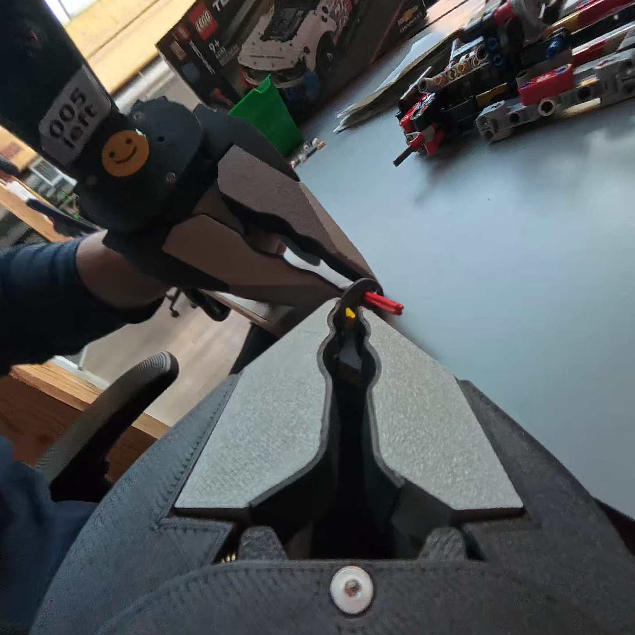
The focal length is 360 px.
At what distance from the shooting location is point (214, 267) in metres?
0.177

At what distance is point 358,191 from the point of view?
29.7 centimetres

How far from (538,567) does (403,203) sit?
0.679 feet

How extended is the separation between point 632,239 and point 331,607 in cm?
12.6

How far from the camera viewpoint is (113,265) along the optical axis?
28.7 cm

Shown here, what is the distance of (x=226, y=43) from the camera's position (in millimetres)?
748

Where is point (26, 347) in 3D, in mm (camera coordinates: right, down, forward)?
(-236, 27, 321)

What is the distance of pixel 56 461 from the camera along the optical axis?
0.351 m

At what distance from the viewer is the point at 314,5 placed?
71.7cm

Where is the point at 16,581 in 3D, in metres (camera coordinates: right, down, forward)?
(-0.126, 0.113, 0.158)

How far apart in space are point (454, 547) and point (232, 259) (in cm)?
15.1

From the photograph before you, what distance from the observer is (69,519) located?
21.1cm

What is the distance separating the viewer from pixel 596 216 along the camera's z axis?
0.380 feet

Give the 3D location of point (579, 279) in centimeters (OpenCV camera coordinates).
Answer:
(8.2, -1.1, 10.4)

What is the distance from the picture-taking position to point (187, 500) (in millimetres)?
66
